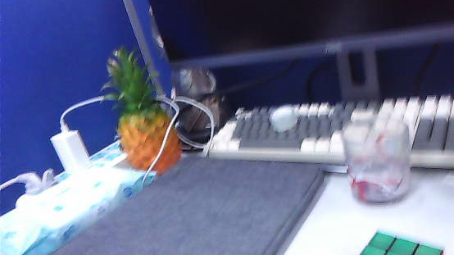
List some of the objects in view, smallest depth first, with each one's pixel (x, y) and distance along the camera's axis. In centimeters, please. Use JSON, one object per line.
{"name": "clear glass cup", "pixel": [377, 149], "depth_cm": 43.0}
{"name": "white computer mouse", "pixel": [283, 118], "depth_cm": 63.4}
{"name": "pineapple", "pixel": [143, 124], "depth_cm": 64.4}
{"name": "white cable", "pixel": [206, 147], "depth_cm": 67.3}
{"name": "white power adapter", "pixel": [70, 147], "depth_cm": 68.4}
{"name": "white cable", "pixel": [212, 79], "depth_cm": 74.1}

